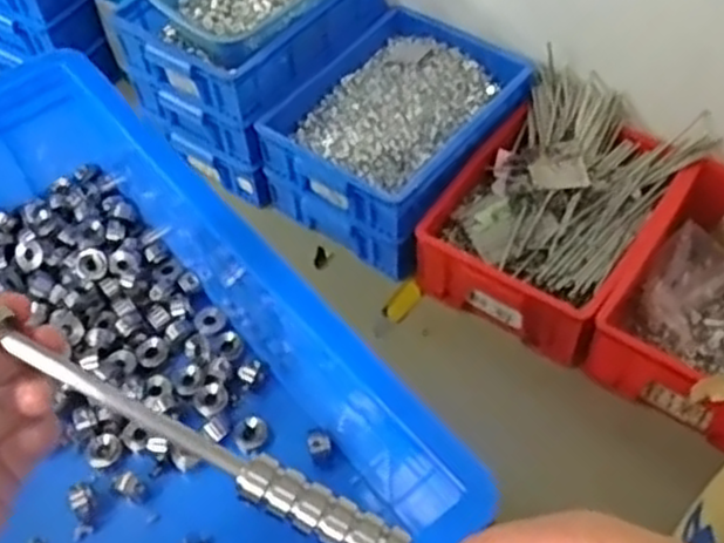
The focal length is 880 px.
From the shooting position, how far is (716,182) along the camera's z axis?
1.494 meters

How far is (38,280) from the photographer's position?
55.2 centimetres

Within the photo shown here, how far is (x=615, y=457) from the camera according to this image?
1.392 meters

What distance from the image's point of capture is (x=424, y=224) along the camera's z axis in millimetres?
1445

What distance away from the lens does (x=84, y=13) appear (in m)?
1.750

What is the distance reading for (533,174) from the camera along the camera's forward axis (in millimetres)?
1521

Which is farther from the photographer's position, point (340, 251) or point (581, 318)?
point (340, 251)

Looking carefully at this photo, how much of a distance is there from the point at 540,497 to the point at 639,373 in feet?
0.979

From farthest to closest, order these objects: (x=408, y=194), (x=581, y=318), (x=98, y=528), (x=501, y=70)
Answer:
(x=501, y=70) > (x=408, y=194) > (x=581, y=318) > (x=98, y=528)

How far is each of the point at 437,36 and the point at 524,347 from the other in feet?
2.113

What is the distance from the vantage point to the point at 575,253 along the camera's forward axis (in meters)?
1.383

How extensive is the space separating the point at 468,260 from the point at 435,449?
1.011 metres

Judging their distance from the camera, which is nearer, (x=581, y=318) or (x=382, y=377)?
(x=382, y=377)

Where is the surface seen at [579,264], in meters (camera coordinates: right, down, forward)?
(0.338, -0.011, 1.370)

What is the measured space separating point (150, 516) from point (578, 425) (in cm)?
104.1

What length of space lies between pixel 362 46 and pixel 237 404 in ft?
4.261

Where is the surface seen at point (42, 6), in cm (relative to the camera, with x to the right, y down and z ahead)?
(-62.0, -51.4, 169.6)

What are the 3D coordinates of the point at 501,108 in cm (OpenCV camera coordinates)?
(25.8, -30.1, 162.5)

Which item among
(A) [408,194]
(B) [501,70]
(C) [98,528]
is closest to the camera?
(C) [98,528]

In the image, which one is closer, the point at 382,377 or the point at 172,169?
the point at 382,377

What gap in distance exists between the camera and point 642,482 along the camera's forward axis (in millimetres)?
1390

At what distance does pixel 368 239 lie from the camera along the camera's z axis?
4.896 ft

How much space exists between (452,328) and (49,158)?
3.136ft
